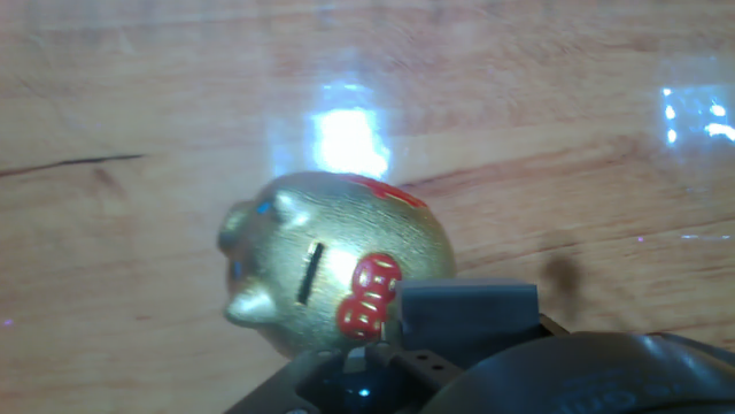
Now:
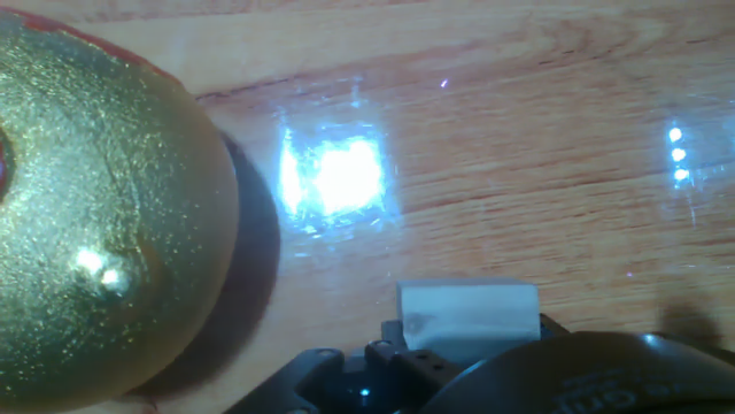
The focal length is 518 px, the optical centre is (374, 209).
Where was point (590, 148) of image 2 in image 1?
[635, 215]
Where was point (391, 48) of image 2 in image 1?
[514, 154]
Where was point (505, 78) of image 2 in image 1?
[585, 172]
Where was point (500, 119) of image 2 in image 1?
[581, 197]
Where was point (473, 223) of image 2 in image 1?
[564, 261]
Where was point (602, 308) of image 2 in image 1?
[639, 310]
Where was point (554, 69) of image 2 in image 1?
[614, 166]
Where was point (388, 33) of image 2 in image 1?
[513, 144]
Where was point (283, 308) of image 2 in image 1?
hidden
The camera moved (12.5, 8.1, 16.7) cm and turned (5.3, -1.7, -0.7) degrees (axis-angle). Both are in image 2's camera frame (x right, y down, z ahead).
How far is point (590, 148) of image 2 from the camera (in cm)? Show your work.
Same point in image 1: (635, 215)
Lens distortion: small
Corrected for the turn = (635, 215) rotated by (-5.3, 1.7, 0.7) degrees = (656, 267)
Disparity in y = 267 − 148 = 119 px
Pixels from centre = 267 − 209 = 58 px
Depth = (focal length × move down − pixels from centre × move ahead) ÷ disparity = (518 × 8.1 − 58 × 16.7) ÷ 119 = (4195.8 − 968.6) ÷ 119 = 3227.2 ÷ 119 = 27.1 cm
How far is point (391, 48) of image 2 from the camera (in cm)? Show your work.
Same point in image 1: (514, 154)
Lens distortion: small
Corrected for the turn = (514, 154) rotated by (-5.3, 1.7, 0.7) degrees = (530, 204)
Disparity in y = 204 − 48 = 156 px
Pixels from centre = 204 − 209 = -5 px
Depth = (focal length × move down − pixels from centre × move ahead) ÷ disparity = (518 × 8.1 − (-5) × 16.7) ÷ 156 = (4195.8 − (-83.5)) ÷ 156 = 4279.3 ÷ 156 = 27.4 cm
